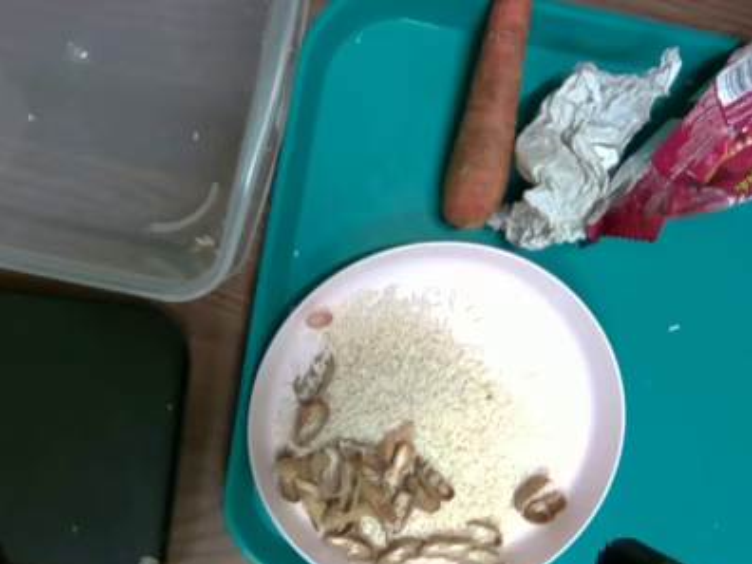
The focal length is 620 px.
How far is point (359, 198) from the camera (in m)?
0.303
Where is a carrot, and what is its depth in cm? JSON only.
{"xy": [481, 160], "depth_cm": 27.4}
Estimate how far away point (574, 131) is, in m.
0.270
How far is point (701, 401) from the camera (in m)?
0.325
